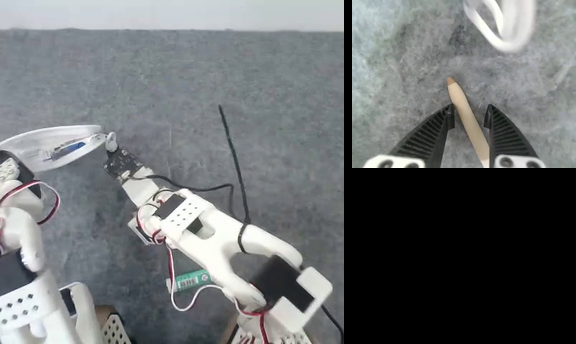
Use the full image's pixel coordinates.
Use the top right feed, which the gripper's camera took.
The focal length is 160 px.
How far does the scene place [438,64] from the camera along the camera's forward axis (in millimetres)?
124

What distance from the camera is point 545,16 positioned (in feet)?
0.391

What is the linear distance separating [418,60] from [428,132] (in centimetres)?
5.7

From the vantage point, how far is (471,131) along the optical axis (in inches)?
4.78

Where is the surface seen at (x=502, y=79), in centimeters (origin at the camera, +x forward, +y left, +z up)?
(12.4, -2.8, 0.3)

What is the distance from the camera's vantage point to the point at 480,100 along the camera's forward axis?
0.126 meters

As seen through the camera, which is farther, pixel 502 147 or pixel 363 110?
pixel 363 110

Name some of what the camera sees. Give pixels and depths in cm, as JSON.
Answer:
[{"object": "beige stick", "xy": [461, 105], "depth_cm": 12.1}, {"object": "mat", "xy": [397, 63], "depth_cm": 12.4}]

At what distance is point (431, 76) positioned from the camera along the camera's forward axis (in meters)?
0.125

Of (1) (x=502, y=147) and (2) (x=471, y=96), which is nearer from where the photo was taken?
(1) (x=502, y=147)

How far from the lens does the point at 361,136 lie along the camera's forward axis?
0.130 metres

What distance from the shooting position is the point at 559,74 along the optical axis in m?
0.123

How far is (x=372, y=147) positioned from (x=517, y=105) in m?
0.124

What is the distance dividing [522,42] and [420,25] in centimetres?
7.9

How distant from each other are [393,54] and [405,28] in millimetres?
22

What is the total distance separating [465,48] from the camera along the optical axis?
0.122 meters

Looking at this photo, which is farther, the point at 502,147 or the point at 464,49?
the point at 464,49

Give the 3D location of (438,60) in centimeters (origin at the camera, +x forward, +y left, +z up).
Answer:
(12.3, 2.3, 1.9)
